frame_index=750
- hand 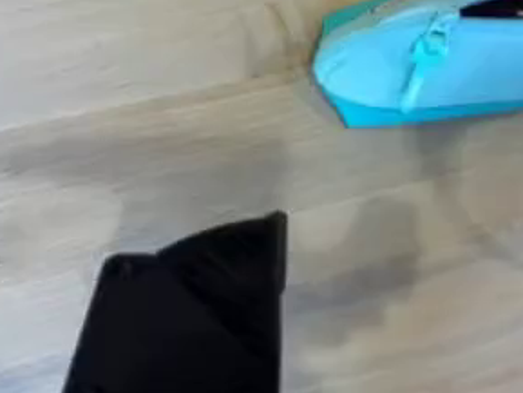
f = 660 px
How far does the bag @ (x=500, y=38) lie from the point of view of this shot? 35.0 centimetres
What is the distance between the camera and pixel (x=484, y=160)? 45.2 centimetres
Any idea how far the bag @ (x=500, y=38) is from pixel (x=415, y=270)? 16.7 centimetres
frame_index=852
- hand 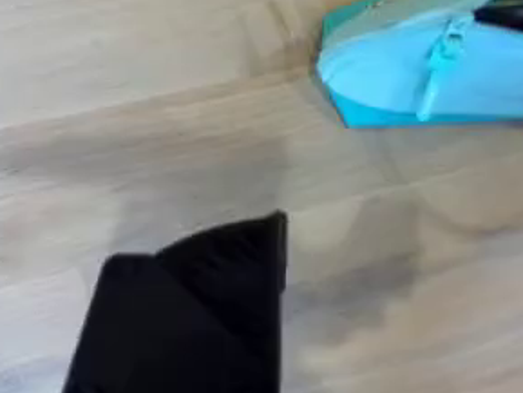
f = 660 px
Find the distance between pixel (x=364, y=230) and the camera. 43.7 centimetres
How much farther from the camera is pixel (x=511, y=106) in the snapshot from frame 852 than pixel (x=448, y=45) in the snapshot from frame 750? 5.7 centimetres
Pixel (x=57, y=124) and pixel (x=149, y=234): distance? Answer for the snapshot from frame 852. 8.7 centimetres
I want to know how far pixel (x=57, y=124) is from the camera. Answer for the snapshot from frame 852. 40.4 centimetres
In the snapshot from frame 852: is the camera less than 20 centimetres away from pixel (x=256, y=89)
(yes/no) no
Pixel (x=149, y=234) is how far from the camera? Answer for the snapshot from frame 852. 41.4 centimetres
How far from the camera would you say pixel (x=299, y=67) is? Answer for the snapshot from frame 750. 43.0 centimetres
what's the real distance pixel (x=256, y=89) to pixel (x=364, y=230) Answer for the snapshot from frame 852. 11.8 centimetres
